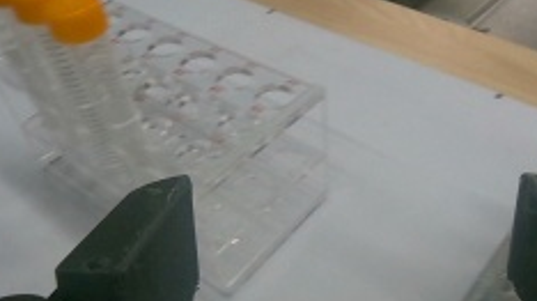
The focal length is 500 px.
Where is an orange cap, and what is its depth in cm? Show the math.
Position in the image: (74, 14)
Edge pixels: (49, 25), (101, 7)
Apparent size = √((101 - 49)² + (25 - 7)²) = 55 px
Actual size ≈ 1.9 cm
Depth = focal length · actual size / apparent size = 500 · 1.9 / 55 = 17.3 cm
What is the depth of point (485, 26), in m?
1.741
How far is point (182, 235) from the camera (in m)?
0.095
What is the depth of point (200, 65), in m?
0.243
